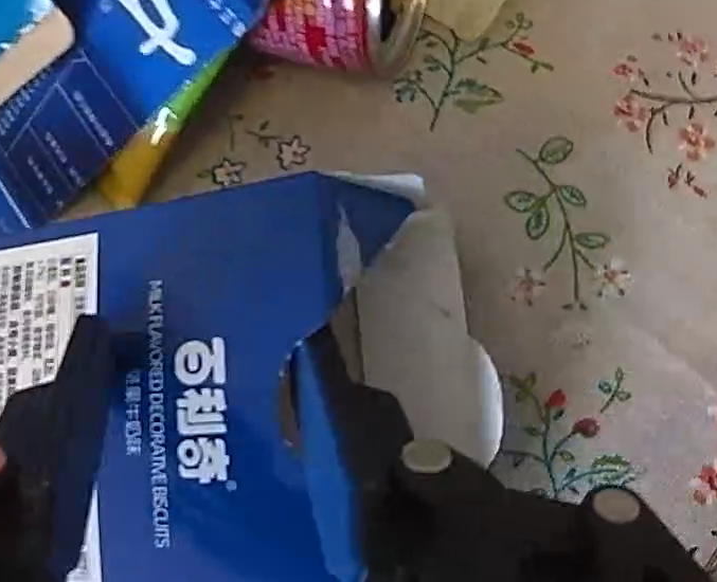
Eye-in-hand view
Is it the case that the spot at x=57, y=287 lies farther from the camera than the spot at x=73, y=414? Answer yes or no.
yes
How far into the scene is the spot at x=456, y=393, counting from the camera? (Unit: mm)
137mm, roughly.
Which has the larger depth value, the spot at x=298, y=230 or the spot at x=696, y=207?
The spot at x=696, y=207 lies farther out.
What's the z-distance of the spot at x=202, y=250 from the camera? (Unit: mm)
It's 118mm away.
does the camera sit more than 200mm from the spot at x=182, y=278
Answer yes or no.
no
